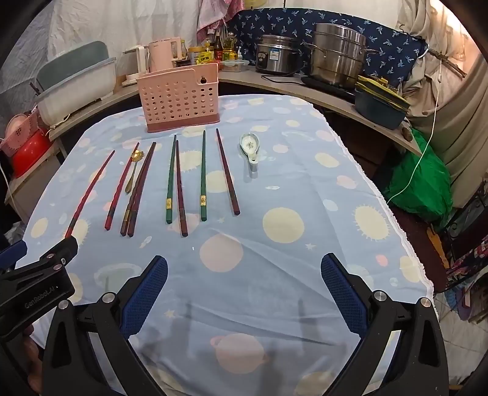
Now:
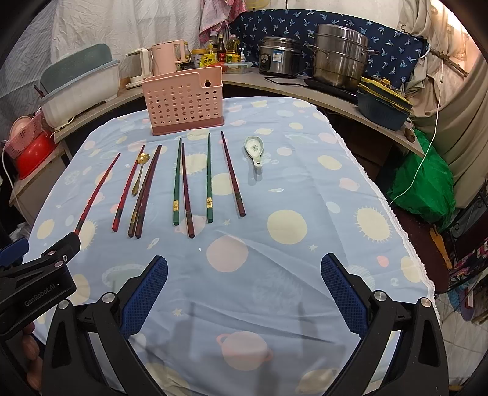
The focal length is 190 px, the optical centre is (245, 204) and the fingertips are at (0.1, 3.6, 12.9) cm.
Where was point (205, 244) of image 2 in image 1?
[199, 243]
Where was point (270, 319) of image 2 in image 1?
[267, 321]
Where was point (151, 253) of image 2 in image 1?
[145, 252]
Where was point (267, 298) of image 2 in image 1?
[264, 299]
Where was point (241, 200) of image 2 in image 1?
[235, 198]
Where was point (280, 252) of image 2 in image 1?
[276, 251]
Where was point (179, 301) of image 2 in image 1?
[172, 302]
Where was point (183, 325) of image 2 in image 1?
[178, 327]
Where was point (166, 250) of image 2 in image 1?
[159, 248]
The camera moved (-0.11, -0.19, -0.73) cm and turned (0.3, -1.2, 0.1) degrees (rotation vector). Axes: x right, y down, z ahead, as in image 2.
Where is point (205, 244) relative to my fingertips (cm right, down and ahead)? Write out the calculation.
Same point in image 1: (199, 243)
Lens distortion: small
Without the rotation = (199, 243) rotated by (-0.3, 1.2, -0.1) degrees = (203, 244)
Parallax in x = 203 - 205 = -2 px, too small to triangulate
Estimated depth ≈ 22.2 cm
Right of the camera ≈ -4.8 cm
Down from the camera ≈ 4.8 cm
Offset = (right, down, depth) - fingertips = (-4.8, 4.8, 22.2) - (0.1, 3.6, 12.9) = (-4.9, 1.2, 9.3) cm
Would the fingertips close on that exact spot? no
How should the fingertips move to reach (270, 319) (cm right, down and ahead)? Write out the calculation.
Same point in image 1: (267, 321)
Lens distortion: too large to triangulate
Estimated depth ≈ 15.8 cm
Right of the camera ≈ 2.4 cm
Down from the camera ≈ 11.2 cm
Offset = (right, down, depth) - fingertips = (2.4, 11.2, 15.8) - (0.1, 3.6, 12.9) = (2.3, 7.6, 2.9) cm
Would the fingertips close on that exact spot? no
